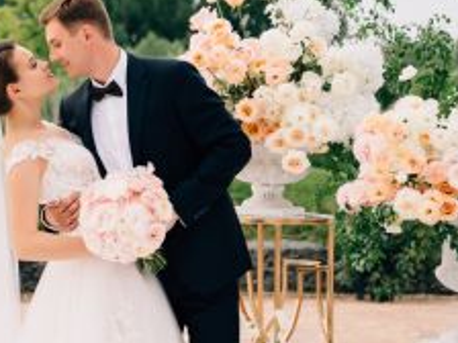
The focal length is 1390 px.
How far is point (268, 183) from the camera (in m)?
5.523
